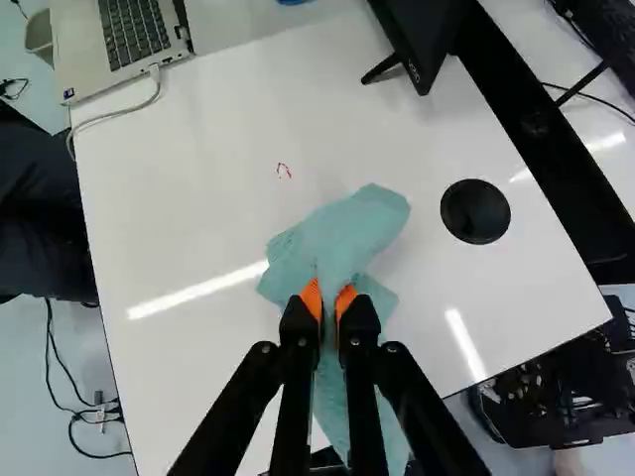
Tell me the width of the round black fitting in the real world.
Options: 42 mm | 198 mm | 91 mm | 432 mm
Answer: 91 mm
Which object lies further away from the lens, the laptop or the round black fitting?
Options: the laptop | the round black fitting
Answer: the laptop
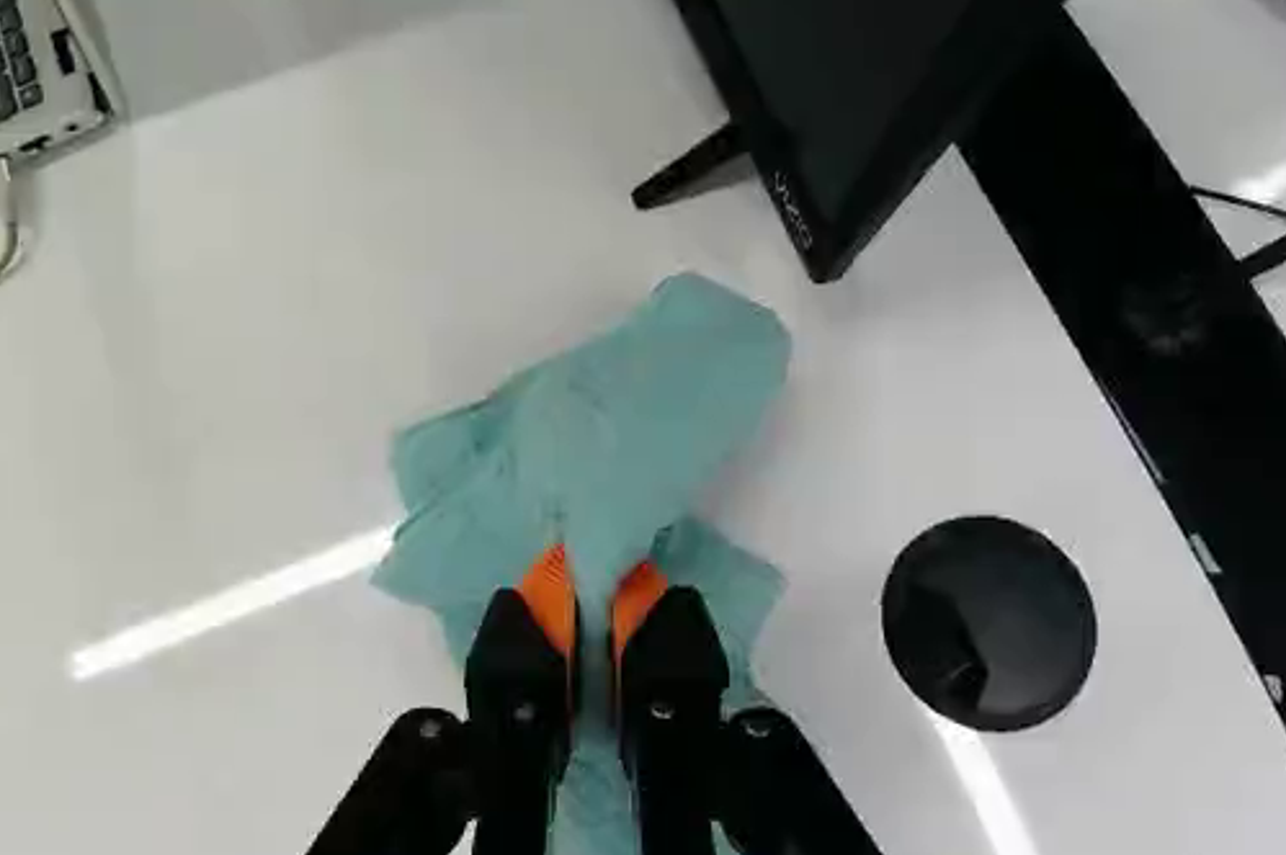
Tell me the width of the round black disc in the real world.
Options: 91 mm | 162 mm
Answer: 91 mm
Which object lies further away from the lens, the round black disc or the dark monitor?
Options: the round black disc | the dark monitor
Answer: the round black disc
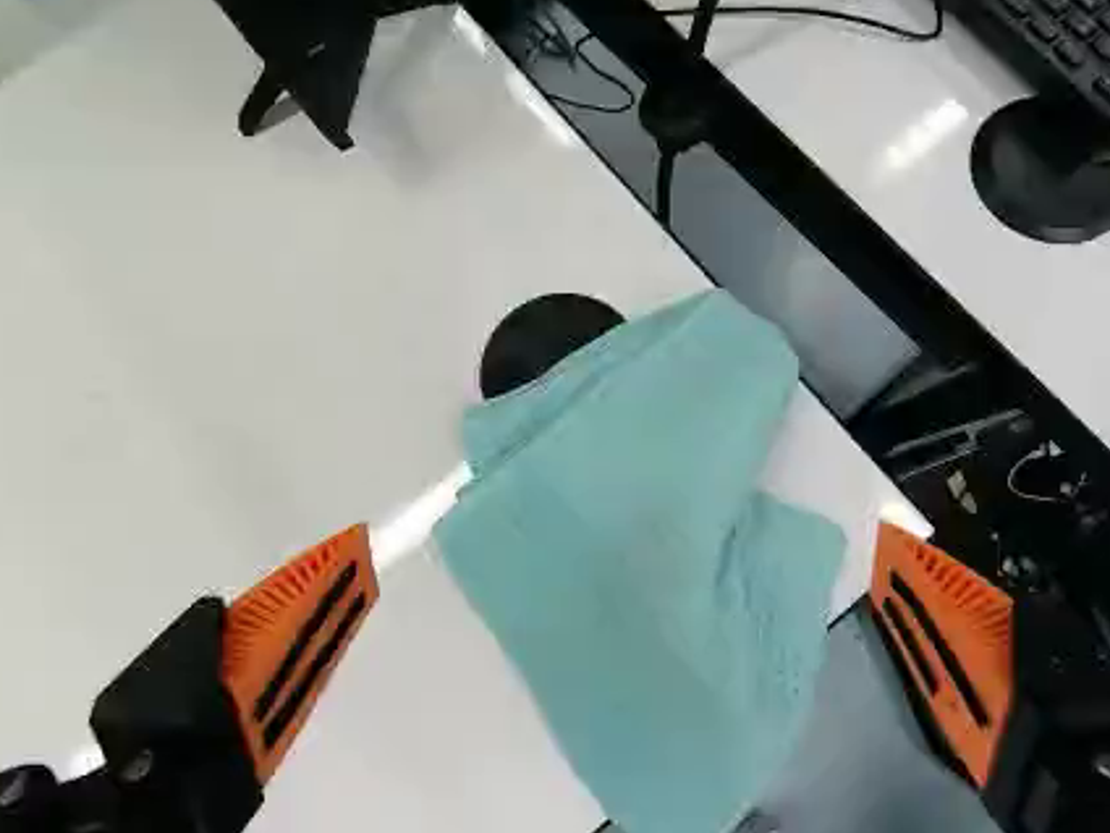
Tell me the width of the light green-blue towel in the real world.
Options: 650 mm | 328 mm | 83 mm | 165 mm
Answer: 165 mm
Which object lies further away from the lens, the black disc or the light green-blue towel?
Options: the light green-blue towel | the black disc
Answer: the black disc
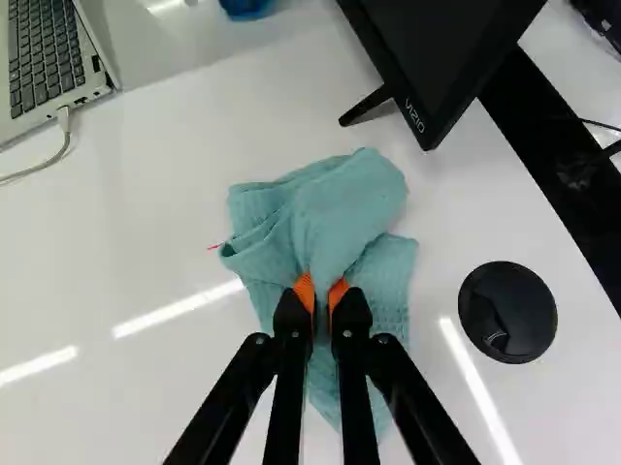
Tell me the width of the round black desk insert in the real world.
Options: 91 mm | 223 mm | 142 mm | 58 mm
Answer: 91 mm
Which object lies further away from the lens, the round black desk insert or the towel?
Options: the round black desk insert | the towel
Answer: the round black desk insert
